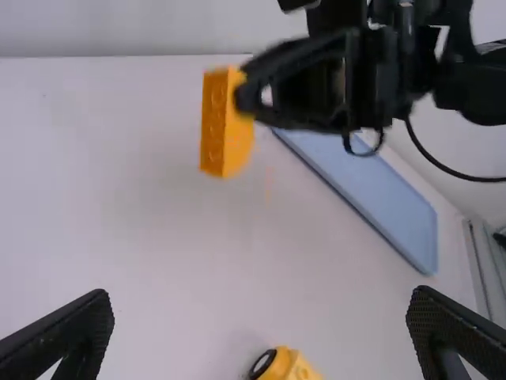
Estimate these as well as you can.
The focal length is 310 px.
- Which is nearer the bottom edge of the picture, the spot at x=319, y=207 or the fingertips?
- the fingertips
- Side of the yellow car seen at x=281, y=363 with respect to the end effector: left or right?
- right
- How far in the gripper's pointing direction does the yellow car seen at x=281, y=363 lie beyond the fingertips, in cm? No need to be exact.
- 8 centimetres
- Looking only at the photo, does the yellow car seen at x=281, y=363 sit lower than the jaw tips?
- yes
